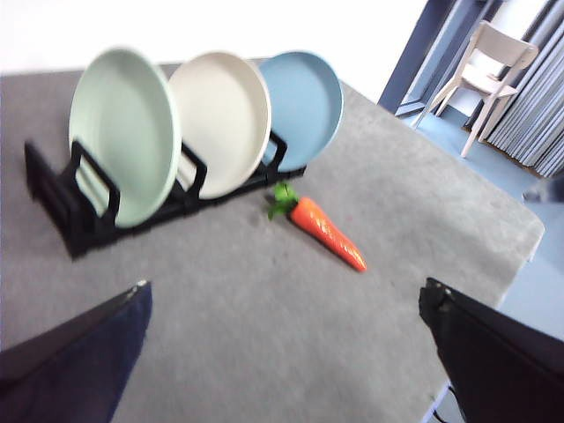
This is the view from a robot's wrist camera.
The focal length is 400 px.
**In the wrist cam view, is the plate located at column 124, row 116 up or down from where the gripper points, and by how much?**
0.009 m up

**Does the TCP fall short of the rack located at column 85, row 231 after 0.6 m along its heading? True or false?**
false

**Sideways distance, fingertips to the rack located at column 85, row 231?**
0.230 m left

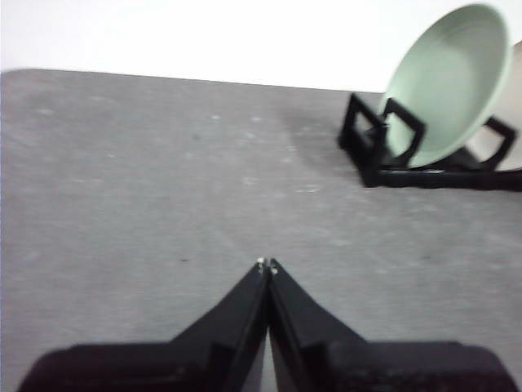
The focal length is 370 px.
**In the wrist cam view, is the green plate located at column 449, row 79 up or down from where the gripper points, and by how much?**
0.046 m up

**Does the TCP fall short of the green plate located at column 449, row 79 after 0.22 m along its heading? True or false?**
true

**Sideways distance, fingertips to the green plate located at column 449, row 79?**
0.224 m right

